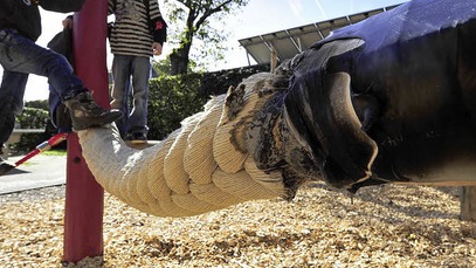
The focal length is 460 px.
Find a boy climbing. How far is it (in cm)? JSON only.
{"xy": [21, 35], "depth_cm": 224.5}
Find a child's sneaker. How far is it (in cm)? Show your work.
Location: (89, 112)
Edge pixels: (64, 104), (121, 117)
Size in pixels = sqrt((121 - 64)^2 + (117 - 104)^2) = 58 px
Physical size ≈ 24.6 cm
Distance from the camera = focal length * physical size / size in pixels = 460 * 24.6 / 58 = 195.1 cm
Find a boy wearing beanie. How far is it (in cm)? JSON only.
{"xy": [135, 46], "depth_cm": 284.9}
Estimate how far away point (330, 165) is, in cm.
88.9
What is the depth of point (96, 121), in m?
1.963
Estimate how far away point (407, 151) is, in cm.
81.3
